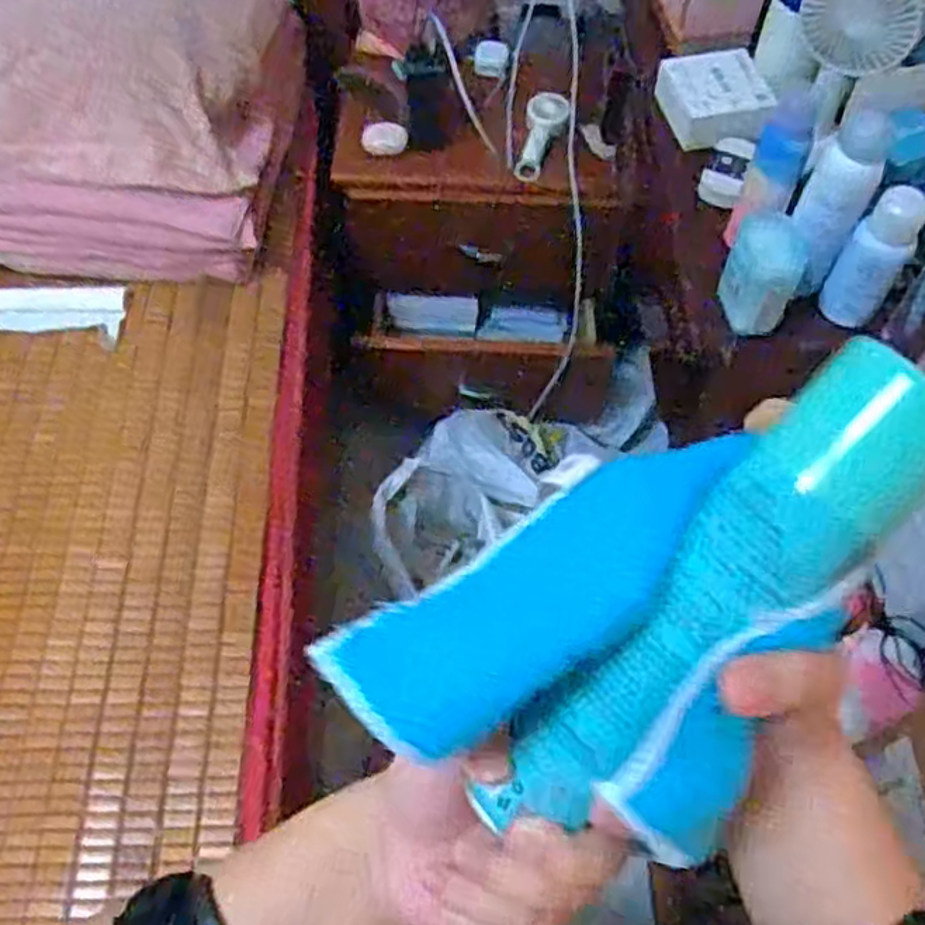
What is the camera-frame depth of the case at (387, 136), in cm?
122.6
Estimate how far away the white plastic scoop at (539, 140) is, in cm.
125.9
